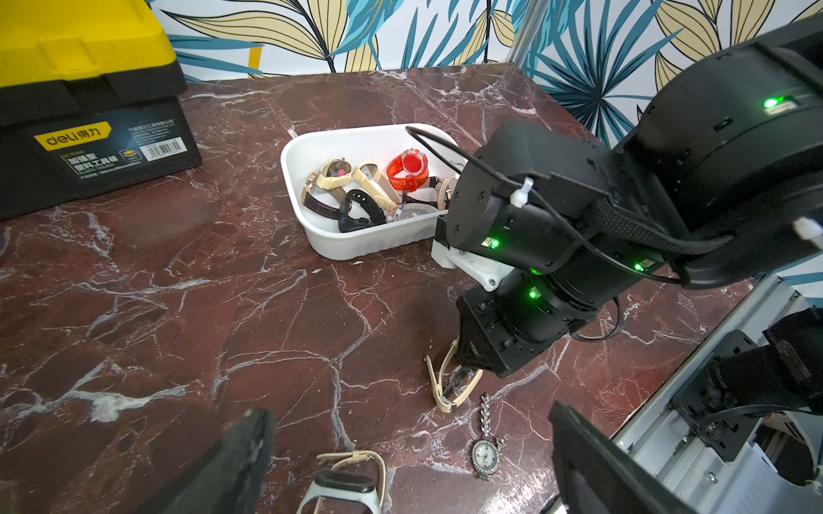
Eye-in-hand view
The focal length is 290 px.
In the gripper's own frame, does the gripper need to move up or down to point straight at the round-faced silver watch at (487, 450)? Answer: It's down in the gripper's frame.
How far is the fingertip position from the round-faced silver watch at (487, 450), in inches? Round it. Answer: That's about 9 inches.
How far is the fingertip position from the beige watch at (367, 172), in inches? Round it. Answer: That's about 15 inches.
